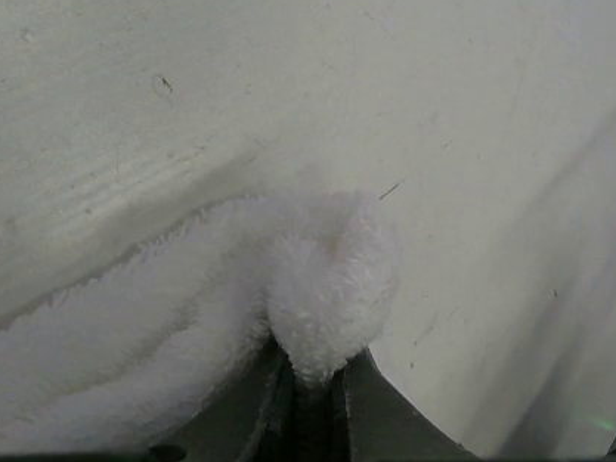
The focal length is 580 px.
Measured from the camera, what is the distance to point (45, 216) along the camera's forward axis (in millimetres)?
118

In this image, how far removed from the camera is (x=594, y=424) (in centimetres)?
34.5

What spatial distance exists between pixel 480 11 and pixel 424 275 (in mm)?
98

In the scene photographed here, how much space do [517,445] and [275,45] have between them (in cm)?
22.7

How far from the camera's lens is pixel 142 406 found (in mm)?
128

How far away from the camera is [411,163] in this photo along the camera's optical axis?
7.50 inches

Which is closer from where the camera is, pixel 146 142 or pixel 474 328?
pixel 146 142

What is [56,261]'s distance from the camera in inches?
4.76

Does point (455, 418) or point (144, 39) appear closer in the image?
point (144, 39)

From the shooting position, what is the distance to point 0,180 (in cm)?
11.2

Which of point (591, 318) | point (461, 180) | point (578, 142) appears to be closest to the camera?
point (461, 180)

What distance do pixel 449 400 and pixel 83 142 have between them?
0.17 metres

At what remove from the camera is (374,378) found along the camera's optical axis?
0.10 meters

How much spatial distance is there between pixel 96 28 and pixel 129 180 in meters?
0.03

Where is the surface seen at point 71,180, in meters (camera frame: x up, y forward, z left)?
(0.010, 0.120, 0.048)

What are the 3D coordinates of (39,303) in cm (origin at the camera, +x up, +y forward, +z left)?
(-1.5, 12.0, 5.4)

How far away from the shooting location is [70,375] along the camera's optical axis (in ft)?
0.41

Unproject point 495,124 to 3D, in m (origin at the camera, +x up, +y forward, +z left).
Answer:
(0.042, 0.221, -0.074)

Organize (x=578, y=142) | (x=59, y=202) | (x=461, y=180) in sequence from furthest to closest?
(x=578, y=142), (x=461, y=180), (x=59, y=202)

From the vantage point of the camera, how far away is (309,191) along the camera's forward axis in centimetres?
16.2

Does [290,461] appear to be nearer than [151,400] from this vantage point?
Yes
